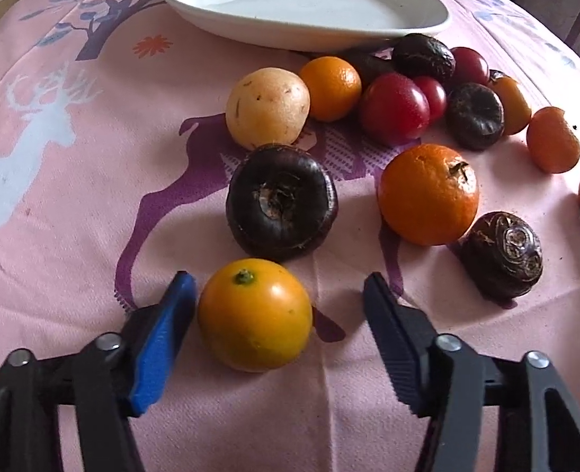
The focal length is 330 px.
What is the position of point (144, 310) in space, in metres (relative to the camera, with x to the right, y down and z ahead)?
(-0.044, 0.024, 0.091)

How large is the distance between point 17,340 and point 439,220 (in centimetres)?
18.6

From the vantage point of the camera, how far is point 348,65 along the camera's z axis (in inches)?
6.16

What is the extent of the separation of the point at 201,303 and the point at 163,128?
0.11 meters

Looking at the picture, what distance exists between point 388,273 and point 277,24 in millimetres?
142

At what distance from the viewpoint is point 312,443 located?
97 mm

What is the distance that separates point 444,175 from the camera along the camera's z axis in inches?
4.53

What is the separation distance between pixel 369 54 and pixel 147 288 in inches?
7.33

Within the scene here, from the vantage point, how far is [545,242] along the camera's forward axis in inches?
5.62

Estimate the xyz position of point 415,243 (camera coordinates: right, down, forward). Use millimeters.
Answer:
(53, 4, 132)

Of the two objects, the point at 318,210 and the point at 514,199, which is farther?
the point at 514,199

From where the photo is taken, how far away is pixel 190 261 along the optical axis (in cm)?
13.0

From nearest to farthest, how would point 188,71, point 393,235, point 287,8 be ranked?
1. point 393,235
2. point 188,71
3. point 287,8

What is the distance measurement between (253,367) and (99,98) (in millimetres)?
192

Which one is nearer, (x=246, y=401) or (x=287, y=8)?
(x=246, y=401)

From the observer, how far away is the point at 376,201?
0.15m

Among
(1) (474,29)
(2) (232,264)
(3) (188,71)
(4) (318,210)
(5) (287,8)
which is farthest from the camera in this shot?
(1) (474,29)

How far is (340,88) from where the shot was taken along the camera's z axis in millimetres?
153

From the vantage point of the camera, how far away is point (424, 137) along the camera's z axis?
17.7cm

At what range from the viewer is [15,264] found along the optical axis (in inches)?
4.63

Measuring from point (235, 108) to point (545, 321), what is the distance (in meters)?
0.18

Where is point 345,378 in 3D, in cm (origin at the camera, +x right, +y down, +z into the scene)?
(2.0, 5.2, 11.0)

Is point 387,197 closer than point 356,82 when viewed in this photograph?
Yes
